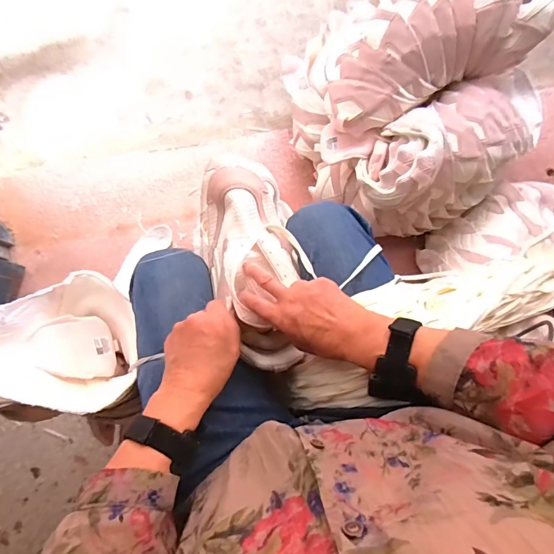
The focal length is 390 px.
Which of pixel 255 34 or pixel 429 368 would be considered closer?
pixel 429 368

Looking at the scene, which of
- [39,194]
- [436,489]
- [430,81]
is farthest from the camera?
[39,194]

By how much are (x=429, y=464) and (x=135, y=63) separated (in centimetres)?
112.8

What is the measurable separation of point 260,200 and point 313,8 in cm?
85.6

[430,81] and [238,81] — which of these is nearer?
[430,81]

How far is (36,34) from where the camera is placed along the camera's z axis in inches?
41.91

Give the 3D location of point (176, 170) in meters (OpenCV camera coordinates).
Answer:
(-0.241, -0.255, 0.945)

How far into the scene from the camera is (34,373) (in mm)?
417

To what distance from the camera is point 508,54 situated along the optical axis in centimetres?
67.7

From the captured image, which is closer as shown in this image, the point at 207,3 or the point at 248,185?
the point at 248,185

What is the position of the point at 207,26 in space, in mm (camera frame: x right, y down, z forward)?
(-185, -670, 1052)

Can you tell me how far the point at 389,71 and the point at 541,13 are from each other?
0.889ft

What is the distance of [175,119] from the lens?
3.224 ft

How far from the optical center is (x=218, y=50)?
3.399 feet

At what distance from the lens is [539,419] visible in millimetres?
273

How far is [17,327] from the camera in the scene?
0.42m

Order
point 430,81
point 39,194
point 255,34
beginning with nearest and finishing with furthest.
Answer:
point 430,81 → point 39,194 → point 255,34

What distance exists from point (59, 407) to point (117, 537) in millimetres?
179

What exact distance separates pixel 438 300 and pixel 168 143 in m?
0.72

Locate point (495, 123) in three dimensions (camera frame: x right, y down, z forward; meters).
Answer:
(0.380, -0.267, 0.684)

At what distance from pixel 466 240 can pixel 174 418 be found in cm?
69.0

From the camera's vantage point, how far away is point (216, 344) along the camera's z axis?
37.3 centimetres

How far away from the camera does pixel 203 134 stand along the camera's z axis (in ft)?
3.17
